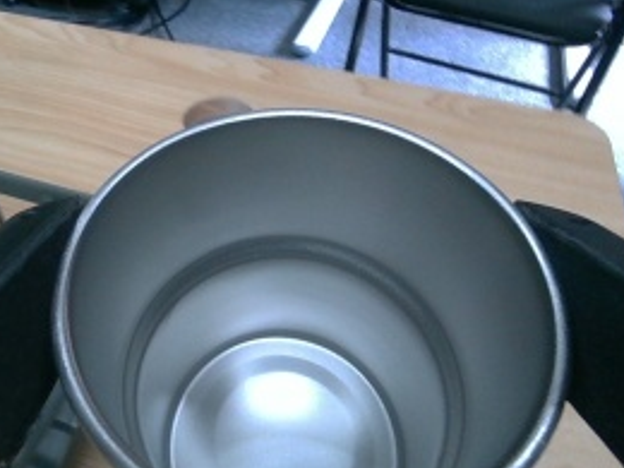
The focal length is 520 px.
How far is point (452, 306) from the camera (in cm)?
9.7
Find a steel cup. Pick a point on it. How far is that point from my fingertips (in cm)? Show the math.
Where the fingertips would meet: pixel (280, 234), depth ~ 11.2 cm
Steel cup: pixel (308, 313), depth ~ 11.9 cm
Forward = object depth - fingertip depth = 11.9 - 11.2 = 0.7 cm
Right of the fingertips ~ 0.7 cm
Down from the fingertips ~ 1.9 cm
Distance = sqrt(forward**2 + right**2 + down**2) = sqrt(0.7**2 + 0.7**2 + 1.9**2) = 2.1 cm
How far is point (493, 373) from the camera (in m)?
0.087
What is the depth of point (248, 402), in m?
0.116
